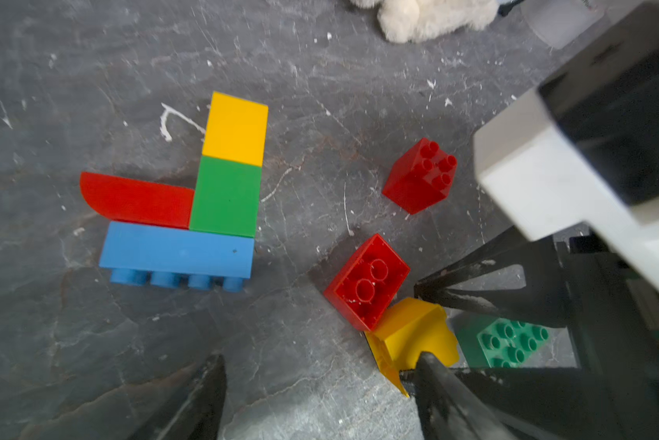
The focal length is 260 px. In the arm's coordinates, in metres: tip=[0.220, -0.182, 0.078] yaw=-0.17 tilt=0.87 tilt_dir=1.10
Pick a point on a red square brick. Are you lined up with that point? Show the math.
Red square brick: pixel (420, 178)
Spot straight below the gripper: (283, 354)
Gap right in the image ≈ 0.081 m
Gap up in the image ≈ 0.102 m
Image right, in the arm's axes = (cos(yaw), sin(yaw)) = (cos(-0.17), sin(-0.17)) = (0.986, -0.169)
Image up, in the arm's axes = (-sin(yaw), cos(yaw)) = (0.169, 0.986)
Move = gap right × image right + gap up × image up = 0.081 × (0.986, -0.169) + 0.102 × (0.169, 0.986) = (0.097, 0.087) m
Goal = tip + move = (0.220, -0.182) + (0.097, 0.087) = (0.317, -0.095) m
Distance to move = √(0.097² + 0.087²) = 0.130 m
Lined up (within 0.02 m)? 0.130 ≥ 0.02, so no
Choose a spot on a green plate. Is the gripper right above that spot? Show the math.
Green plate: pixel (508, 340)
Spot straight below the gripper: (283, 354)
Gap right in the image ≈ 0.158 m
Gap up in the image ≈ 0.005 m
Image right, in the arm's axes = (cos(yaw), sin(yaw)) = (cos(-0.17), sin(-0.17)) = (0.986, -0.169)
Image up, in the arm's axes = (-sin(yaw), cos(yaw)) = (0.169, 0.986)
Move = gap right × image right + gap up × image up = 0.158 × (0.986, -0.169) + 0.005 × (0.169, 0.986) = (0.157, -0.022) m
Goal = tip + move = (0.220, -0.182) + (0.157, -0.022) = (0.377, -0.204) m
Distance to move = √(0.157² + (-0.022)²) = 0.159 m
Lined up (within 0.02 m)? 0.159 ≥ 0.02, so no
